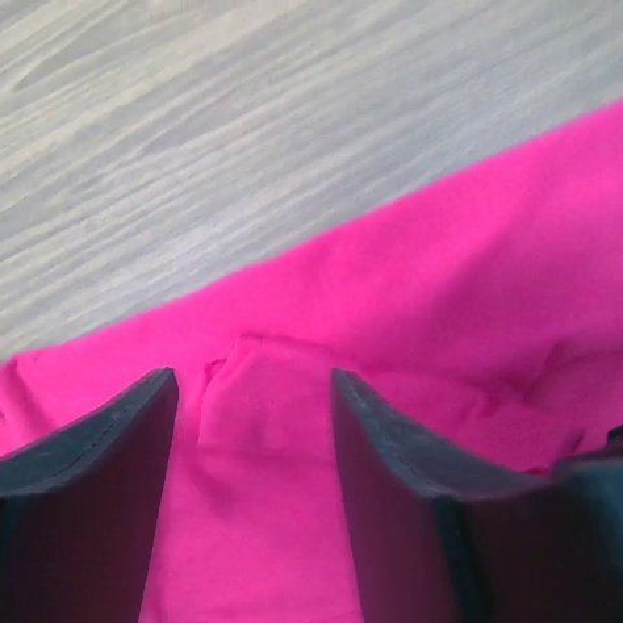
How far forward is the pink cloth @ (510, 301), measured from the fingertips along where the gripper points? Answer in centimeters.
6.5 centimeters.
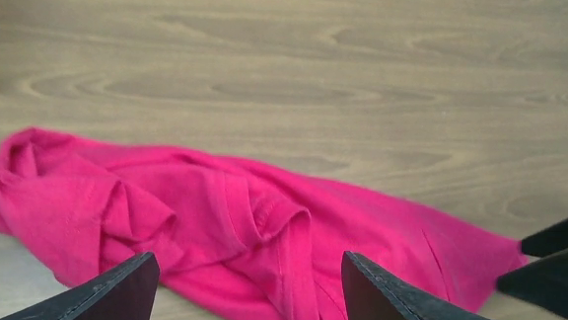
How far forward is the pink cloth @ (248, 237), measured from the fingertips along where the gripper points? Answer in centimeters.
8.6 centimeters.
